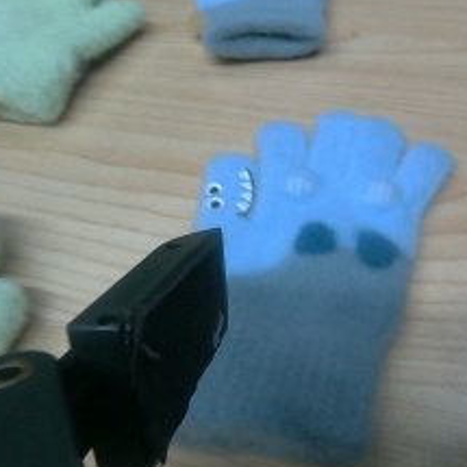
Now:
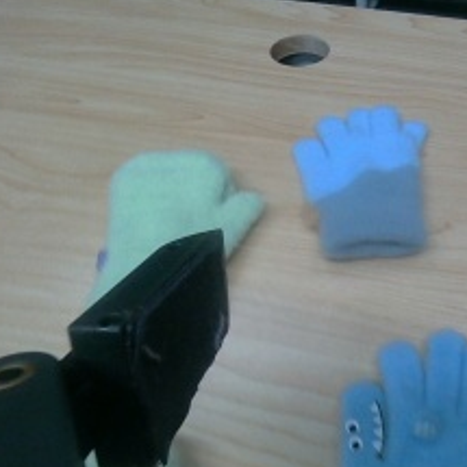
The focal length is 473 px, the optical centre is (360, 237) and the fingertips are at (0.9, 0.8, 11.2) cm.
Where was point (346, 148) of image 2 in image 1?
out of view
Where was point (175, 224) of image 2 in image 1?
[32, 21]
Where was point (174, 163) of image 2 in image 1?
out of view
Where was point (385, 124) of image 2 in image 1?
out of view
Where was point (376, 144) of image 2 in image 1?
out of view
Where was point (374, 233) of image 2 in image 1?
[263, 20]
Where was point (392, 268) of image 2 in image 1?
[287, 69]
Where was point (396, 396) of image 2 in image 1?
[271, 162]
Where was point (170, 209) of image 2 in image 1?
[27, 8]
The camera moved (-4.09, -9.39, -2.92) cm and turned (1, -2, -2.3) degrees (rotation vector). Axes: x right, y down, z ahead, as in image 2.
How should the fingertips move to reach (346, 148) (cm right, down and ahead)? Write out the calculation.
In image 1: out of view, so can't triangulate
Estimated depth ≈ 30.1 cm
Right of the camera = (x - centre x) × depth / focal length = (346 - 360) × 30.1 / 473 = -0.9 cm
Down from the camera = (y - centre y) × depth / focal length = (148 - 237) × 30.1 / 473 = -5.7 cm
From the fingertips = (right, down, depth) - fingertips = (-0.9, -5.7, 30.1) - (0.9, 0.8, 11.2) = (-1.8, -6.5, 18.9) cm
If I closed now, would that point be between the fingertips? no
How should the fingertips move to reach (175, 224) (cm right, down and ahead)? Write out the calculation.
In image 1: (32, 21)
Lens distortion: small
With the camera's turn undone = (32, 21) rotated by (-1, 2, 2.3) degrees = (67, 23)
Parallax in y = 23 - 224 = -201 px
Pixels from centre = 23 - 237 = -214 px
Depth = (focal length × move down - pixels from centre × move ahead) / parallax = (473 × (-9.39) - (-214) × (-2.92)) / (-201) = (-4441.47 - 624.88) / (-201) = -5066.35 / (-201) = 25.2 cm
Right of the camera = (x - centre x) × depth / focal length = (175 - 360) × 25.2 / 473 = -9.9 cm
Down from the camera = (y - centre y) × depth / focal length = (224 - 237) × 25.2 / 473 = -0.7 cm
From the fingertips = (right, down, depth) - fingertips = (-9.9, -0.7, 25.2) - (0.9, 0.8, 11.2) = (-10.8, -1.5, 14.0) cm
If I closed now, would that point be between the fingertips? no
